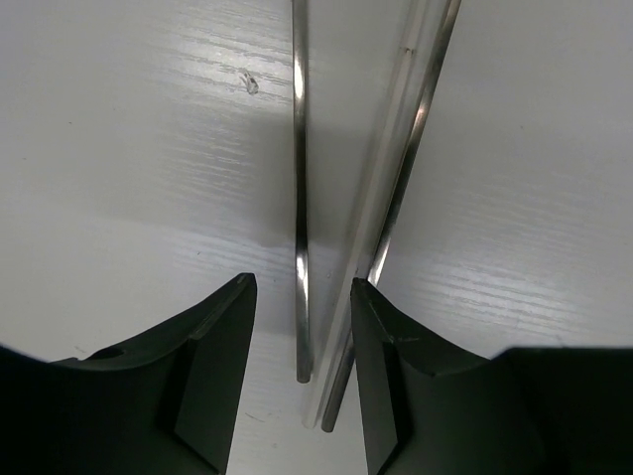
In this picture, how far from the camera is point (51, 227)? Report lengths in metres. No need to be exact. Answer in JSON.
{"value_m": 0.17}
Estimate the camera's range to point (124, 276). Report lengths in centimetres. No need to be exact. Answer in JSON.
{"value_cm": 18}
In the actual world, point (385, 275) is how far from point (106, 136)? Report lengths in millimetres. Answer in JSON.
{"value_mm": 125}
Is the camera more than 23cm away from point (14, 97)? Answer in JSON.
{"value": false}
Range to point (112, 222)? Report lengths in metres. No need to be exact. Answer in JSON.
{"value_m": 0.16}
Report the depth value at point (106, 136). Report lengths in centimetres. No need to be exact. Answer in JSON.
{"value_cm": 15}
